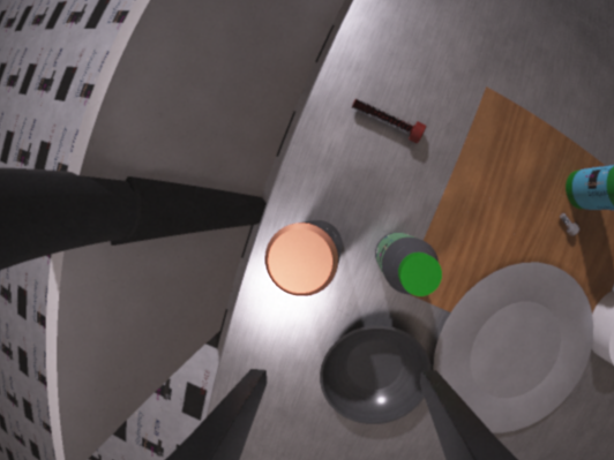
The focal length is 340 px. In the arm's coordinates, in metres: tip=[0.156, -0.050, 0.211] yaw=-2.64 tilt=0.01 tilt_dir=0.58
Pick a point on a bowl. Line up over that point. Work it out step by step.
Bowl: at (374, 375)
Going straight down, the gripper lands at: (347, 280)
Offset right in the picture ≈ 0.032 m
Offset up in the picture ≈ -0.112 m
Picture right, in the arm's axes = (cos(yaw), sin(yaw)) = (cos(-2.64), sin(-2.64)) = (-0.877, -0.481)
Picture up, in the arm's axes = (-sin(yaw), cos(yaw)) = (0.481, -0.877)
Move = offset right · picture right + offset up · picture up = 0.032 · (-0.877, -0.481) + (-0.112) · (0.481, -0.877) = (-0.082, 0.083) m
Target = tip + move = (0.156, -0.050) + (-0.082, 0.083) = (0.074, 0.033) m
Length of the move = √((-0.082)² + 0.083²) = 0.117 m
Lined up to begin with (within 0.02 m)? 0.117 ≥ 0.02, so no
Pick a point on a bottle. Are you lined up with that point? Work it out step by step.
Bottle: at (412, 269)
Going straight down, the gripper lands at: (347, 280)
Offset right in the picture ≈ 0.045 m
Offset up in the picture ≈ 0.035 m
Picture right, in the arm's axes = (cos(yaw), sin(yaw)) = (cos(-2.64), sin(-2.64)) = (-0.877, -0.481)
Picture up, in the arm's axes = (-sin(yaw), cos(yaw)) = (0.481, -0.877)
Move = offset right · picture right + offset up · picture up = 0.045 · (-0.877, -0.481) + 0.035 · (0.481, -0.877) = (-0.023, -0.052) m
Target = tip + move = (0.156, -0.050) + (-0.023, -0.052) = (0.133, -0.102) m
Length of the move = √((-0.023)² + (-0.052)²) = 0.057 m
Lined up (within 0.02 m)? 0.057 ≥ 0.02, so no
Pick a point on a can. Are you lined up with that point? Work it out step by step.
Can: at (304, 257)
Going straight down, the gripper lands at: (347, 280)
Offset right in the picture ≈ -0.030 m
Offset up in the picture ≈ 0.041 m
Picture right, in the arm's axes = (cos(yaw), sin(yaw)) = (cos(-2.64), sin(-2.64)) = (-0.877, -0.481)
Picture up, in the arm's axes = (-sin(yaw), cos(yaw)) = (0.481, -0.877)
Move = offset right · picture right + offset up · picture up = -0.030 · (-0.877, -0.481) + 0.041 · (0.481, -0.877) = (0.046, -0.022) m
Target = tip + move = (0.156, -0.050) + (0.046, -0.022) = (0.202, -0.072) m
Length of the move = √(0.046² + (-0.022)²) = 0.051 m
Lined up (within 0.02 m)? 0.051 ≥ 0.02, so no
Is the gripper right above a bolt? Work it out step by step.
Bolt: at (392, 120)
Going straight down, the gripper lands at: (347, 280)
Offset right in the picture ≈ 0.045 m
Offset up in the picture ≈ 0.172 m
Picture right, in the arm's axes = (cos(yaw), sin(yaw)) = (cos(-2.64), sin(-2.64)) = (-0.877, -0.481)
Picture up, in the arm's axes = (-sin(yaw), cos(yaw)) = (0.481, -0.877)
Move = offset right · picture right + offset up · picture up = 0.045 · (-0.877, -0.481) + 0.172 · (0.481, -0.877) = (0.043, -0.172) m
Target = tip + move = (0.156, -0.050) + (0.043, -0.172) = (0.199, -0.222) m
Length of the move = √(0.043² + (-0.172)²) = 0.177 m
Lined up (within 0.02 m)? 0.177 ≥ 0.02, so no
